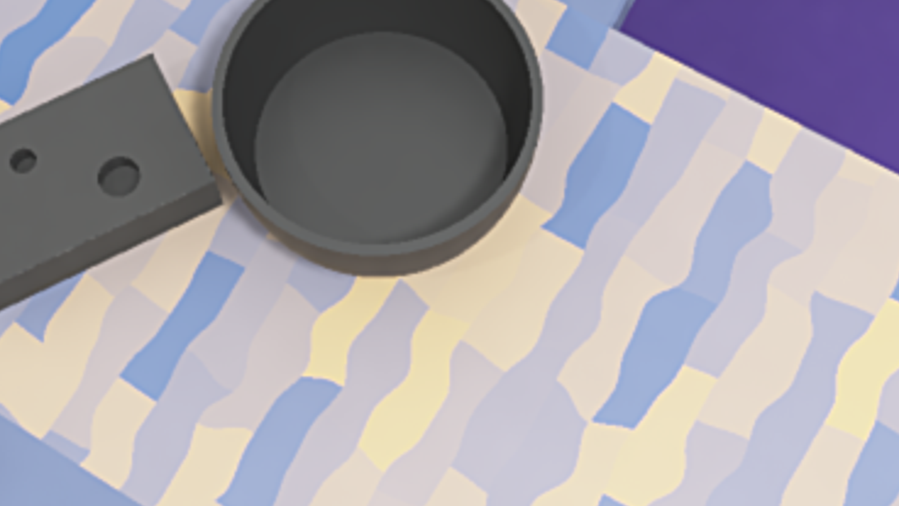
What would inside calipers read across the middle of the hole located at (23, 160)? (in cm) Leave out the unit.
1.0
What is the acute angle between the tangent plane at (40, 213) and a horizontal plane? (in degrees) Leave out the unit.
0
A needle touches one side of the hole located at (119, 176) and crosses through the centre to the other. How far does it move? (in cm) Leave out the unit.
1.7
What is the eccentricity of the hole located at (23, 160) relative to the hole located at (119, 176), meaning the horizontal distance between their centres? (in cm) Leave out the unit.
3.9
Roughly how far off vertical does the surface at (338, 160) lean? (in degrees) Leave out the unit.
90
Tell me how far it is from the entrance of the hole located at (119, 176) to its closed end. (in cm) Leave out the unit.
1.1
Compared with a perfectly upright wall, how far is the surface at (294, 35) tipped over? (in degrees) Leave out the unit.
11
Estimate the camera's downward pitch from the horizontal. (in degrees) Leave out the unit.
73
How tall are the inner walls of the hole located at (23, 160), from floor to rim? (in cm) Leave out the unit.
1.1
